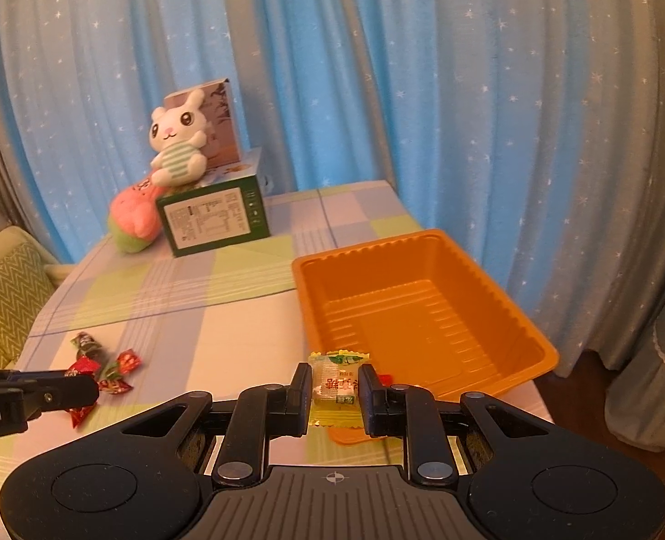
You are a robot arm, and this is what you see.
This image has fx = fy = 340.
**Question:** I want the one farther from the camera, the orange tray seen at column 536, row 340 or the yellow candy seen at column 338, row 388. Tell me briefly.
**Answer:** The orange tray is farther.

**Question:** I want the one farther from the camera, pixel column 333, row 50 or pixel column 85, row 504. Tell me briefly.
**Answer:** Pixel column 333, row 50 is farther.

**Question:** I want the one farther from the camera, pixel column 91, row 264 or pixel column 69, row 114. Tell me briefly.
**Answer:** Pixel column 69, row 114 is farther.

